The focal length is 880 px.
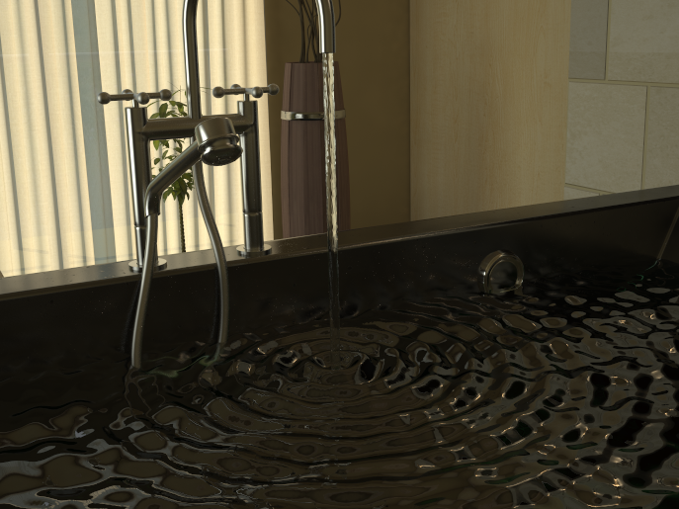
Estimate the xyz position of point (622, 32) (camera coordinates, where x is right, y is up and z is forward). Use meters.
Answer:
(0.76, 0.60, 2.33)

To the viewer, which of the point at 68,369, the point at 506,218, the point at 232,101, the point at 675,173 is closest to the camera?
the point at 68,369

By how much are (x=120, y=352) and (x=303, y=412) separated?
322 mm

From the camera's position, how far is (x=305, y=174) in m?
2.90

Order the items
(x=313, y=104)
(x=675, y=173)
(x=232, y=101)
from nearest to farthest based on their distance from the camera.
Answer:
(x=675, y=173) → (x=313, y=104) → (x=232, y=101)

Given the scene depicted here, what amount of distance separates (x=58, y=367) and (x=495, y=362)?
0.59 meters

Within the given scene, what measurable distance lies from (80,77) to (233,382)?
2.39m

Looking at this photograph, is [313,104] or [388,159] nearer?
[313,104]

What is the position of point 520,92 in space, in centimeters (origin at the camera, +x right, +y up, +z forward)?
(67, 60, 324)

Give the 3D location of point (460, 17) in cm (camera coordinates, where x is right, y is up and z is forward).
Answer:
(49, 95, 350)

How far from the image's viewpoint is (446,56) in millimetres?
3626

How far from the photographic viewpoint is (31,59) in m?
3.13

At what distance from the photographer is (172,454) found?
94cm

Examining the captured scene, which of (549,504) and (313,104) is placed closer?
(549,504)

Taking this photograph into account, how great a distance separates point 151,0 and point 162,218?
834 mm

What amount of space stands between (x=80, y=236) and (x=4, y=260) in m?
0.28

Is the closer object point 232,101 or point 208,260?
point 208,260

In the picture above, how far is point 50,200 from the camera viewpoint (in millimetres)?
3270

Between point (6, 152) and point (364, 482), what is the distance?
2.67 metres

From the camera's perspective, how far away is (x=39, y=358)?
46.1 inches

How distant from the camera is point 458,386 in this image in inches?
42.7

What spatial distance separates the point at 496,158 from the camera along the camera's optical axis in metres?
3.42

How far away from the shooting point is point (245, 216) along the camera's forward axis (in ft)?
4.29
